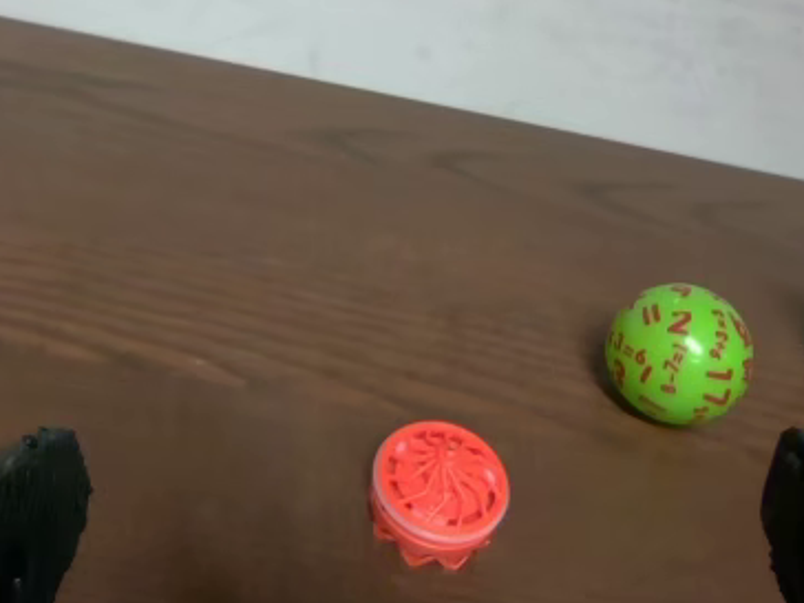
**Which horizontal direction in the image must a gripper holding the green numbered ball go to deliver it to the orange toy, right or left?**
left

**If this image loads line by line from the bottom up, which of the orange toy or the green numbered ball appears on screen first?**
the orange toy

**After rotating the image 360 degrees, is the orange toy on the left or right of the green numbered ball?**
left

